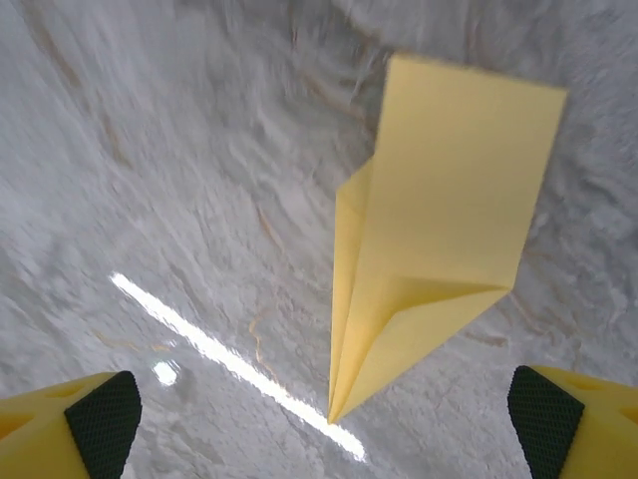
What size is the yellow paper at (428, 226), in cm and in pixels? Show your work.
True size ≈ 16.1 cm
Edge pixels: (384, 385), (472, 70)
Size in pixels = √((472 − 384)² + (385 − 70)²) = 327 px
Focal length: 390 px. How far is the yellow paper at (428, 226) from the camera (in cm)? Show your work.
Distance = focal length × true size ÷ size in pixels = 390 × 16.1 ÷ 327 = 19.2 cm
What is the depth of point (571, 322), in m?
0.212
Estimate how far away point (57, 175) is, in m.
0.222
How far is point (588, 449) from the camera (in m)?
0.068
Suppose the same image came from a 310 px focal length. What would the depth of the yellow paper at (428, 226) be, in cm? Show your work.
Distance = focal length × true size ÷ size in pixels = 310 × 16.1 ÷ 327 = 15.3 cm
